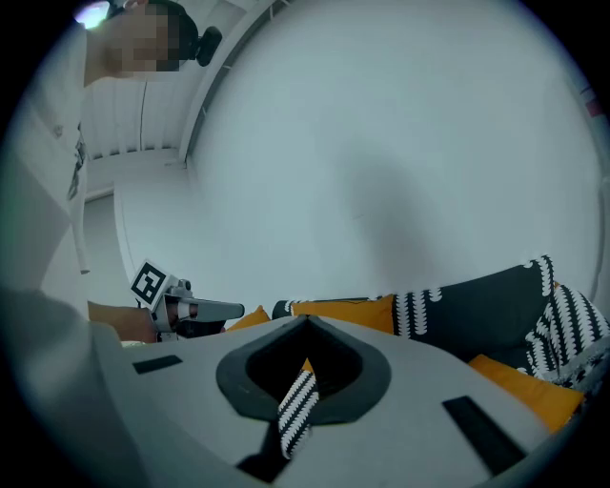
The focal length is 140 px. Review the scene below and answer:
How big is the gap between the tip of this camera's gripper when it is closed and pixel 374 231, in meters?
0.526

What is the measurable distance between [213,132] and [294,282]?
5.383ft

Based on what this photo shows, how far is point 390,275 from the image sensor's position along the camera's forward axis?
546 mm

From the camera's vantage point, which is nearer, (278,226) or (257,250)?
(278,226)

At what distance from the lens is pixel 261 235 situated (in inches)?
38.39

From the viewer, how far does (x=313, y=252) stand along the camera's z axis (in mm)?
752

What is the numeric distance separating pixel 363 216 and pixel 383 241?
12.7cm

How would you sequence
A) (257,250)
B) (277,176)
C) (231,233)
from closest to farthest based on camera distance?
(277,176)
(257,250)
(231,233)

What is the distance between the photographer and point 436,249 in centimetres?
41.4

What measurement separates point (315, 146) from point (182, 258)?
1.708 m

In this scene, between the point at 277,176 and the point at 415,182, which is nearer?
the point at 415,182

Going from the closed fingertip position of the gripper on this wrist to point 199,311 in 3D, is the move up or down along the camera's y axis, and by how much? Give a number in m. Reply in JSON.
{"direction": "down", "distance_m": 0.045}

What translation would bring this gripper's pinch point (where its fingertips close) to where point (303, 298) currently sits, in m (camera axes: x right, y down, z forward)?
(-0.015, 0.296, 0.794)

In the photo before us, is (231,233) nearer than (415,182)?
No

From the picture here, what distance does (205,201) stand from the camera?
1485mm

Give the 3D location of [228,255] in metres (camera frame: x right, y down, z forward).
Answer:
(-0.830, 0.115, 1.405)

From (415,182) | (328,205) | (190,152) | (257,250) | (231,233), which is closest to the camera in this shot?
(415,182)

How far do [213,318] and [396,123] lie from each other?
0.734 meters

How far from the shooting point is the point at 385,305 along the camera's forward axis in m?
0.457

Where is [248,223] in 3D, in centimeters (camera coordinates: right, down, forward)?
(-44.3, -16.3, 103.4)

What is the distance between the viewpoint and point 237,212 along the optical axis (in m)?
1.086

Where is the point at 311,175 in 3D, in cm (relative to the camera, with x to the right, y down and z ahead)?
(2.0, -32.6, 63.7)

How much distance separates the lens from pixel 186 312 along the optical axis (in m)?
0.164

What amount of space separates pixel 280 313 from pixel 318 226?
2.356 ft

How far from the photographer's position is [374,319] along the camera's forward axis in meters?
0.458

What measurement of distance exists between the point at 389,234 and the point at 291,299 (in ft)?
2.522

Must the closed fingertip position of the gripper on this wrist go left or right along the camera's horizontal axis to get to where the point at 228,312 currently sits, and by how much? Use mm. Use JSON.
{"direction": "left", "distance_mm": 117}
